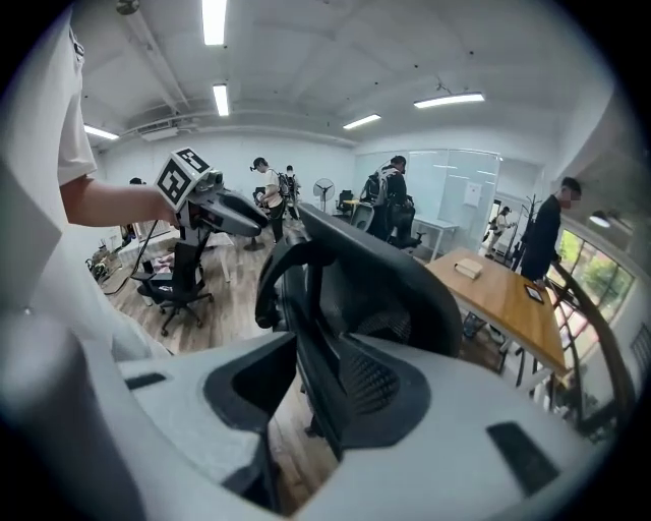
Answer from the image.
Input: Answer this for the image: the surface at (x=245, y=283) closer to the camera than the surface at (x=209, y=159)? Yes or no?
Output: Yes.
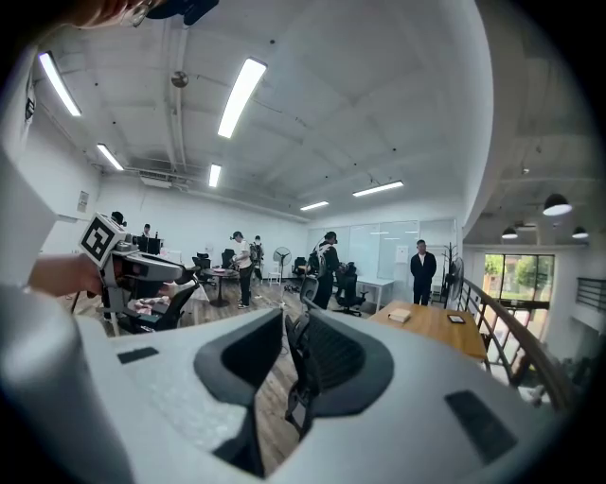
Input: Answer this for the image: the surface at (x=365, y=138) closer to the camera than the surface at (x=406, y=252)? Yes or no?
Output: Yes.
